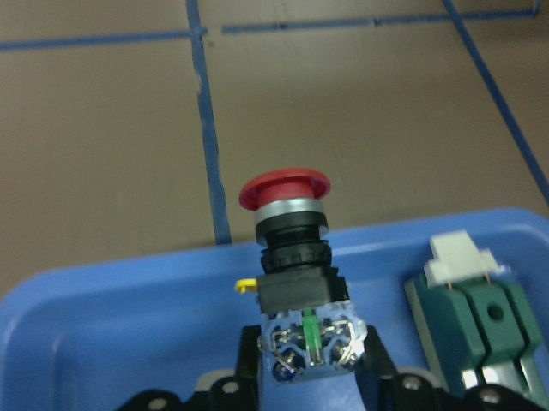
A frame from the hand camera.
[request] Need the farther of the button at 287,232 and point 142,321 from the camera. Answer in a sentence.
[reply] Point 142,321 is further away.
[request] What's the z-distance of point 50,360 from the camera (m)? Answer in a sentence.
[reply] Point 50,360 sits about 0.214 m away.
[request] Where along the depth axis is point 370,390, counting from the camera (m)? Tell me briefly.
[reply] Roughly 0.135 m from the viewpoint.
